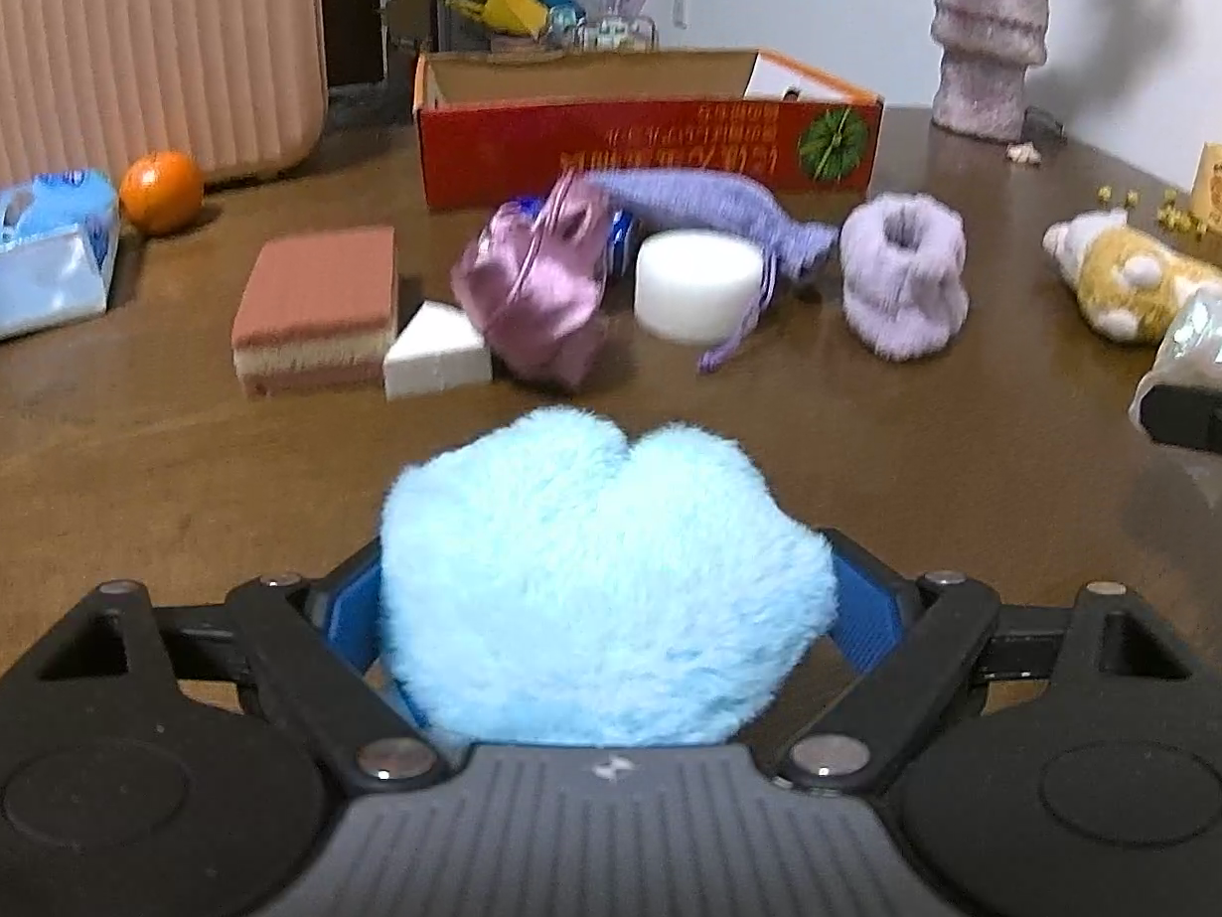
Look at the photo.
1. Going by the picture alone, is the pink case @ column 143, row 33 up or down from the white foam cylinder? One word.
up
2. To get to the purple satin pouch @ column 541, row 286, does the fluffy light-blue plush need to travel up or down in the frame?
up
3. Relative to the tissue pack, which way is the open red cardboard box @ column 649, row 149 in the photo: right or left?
right
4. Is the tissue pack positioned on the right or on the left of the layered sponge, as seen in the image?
left
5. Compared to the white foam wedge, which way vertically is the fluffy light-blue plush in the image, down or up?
down
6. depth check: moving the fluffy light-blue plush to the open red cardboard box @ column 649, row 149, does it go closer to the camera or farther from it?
farther
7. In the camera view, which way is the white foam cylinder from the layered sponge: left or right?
right
